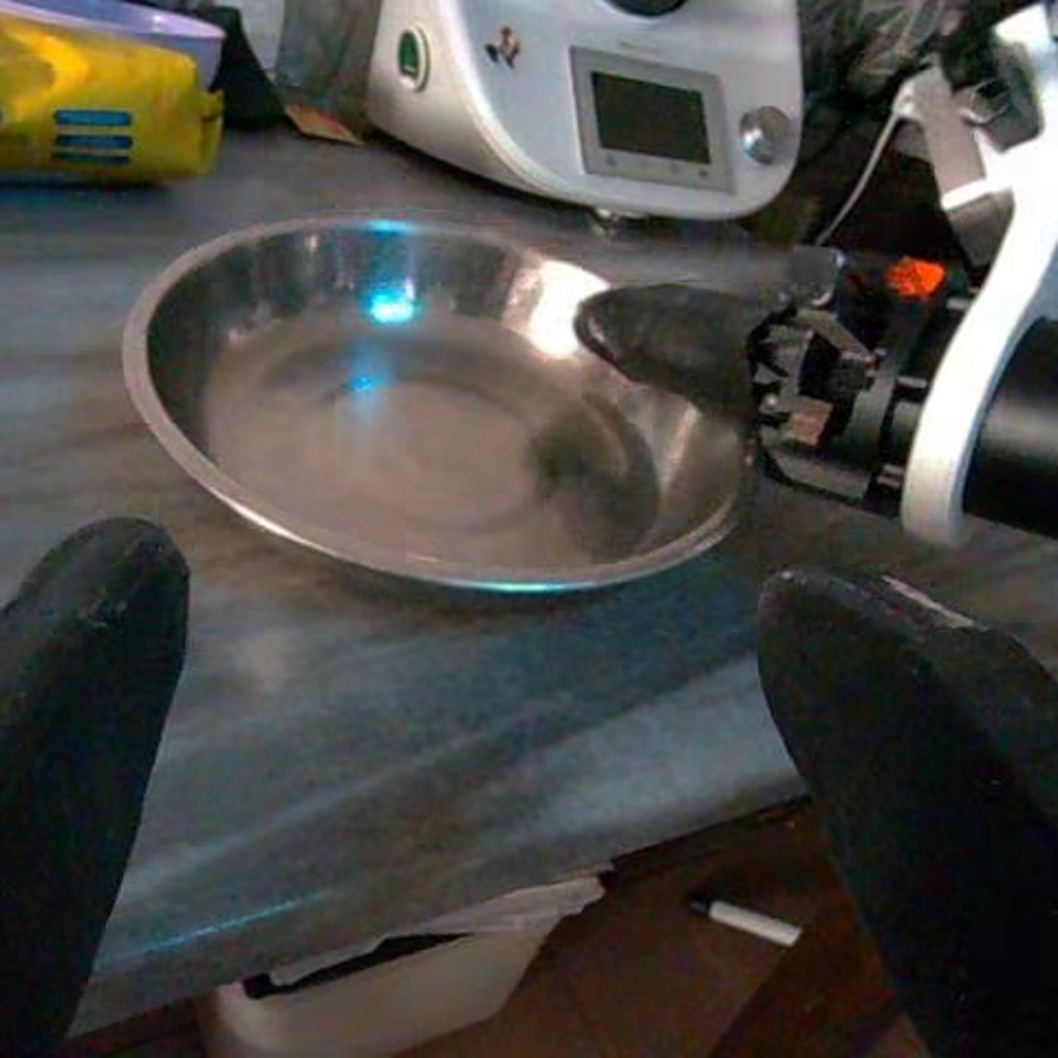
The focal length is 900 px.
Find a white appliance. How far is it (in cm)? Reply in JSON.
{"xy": [605, 104], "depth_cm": 52.8}
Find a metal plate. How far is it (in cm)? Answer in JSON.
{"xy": [378, 386], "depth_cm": 28.8}
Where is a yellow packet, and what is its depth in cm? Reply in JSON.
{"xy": [65, 104], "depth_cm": 37.2}
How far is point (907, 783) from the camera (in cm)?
7.5
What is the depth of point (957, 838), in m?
0.068
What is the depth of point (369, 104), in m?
0.621
